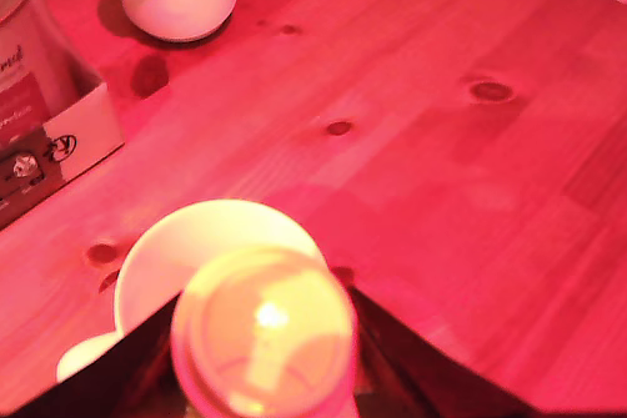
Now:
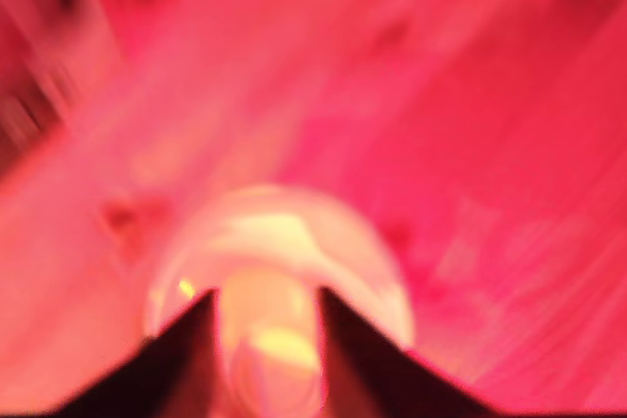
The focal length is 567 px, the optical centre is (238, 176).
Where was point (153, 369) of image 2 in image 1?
on the gripper
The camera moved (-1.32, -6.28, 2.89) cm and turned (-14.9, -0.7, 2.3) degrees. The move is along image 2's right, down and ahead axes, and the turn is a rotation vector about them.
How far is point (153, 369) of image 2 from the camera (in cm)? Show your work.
In image 1: it moves with the camera, so can't triangulate
Depth ≈ 9.3 cm
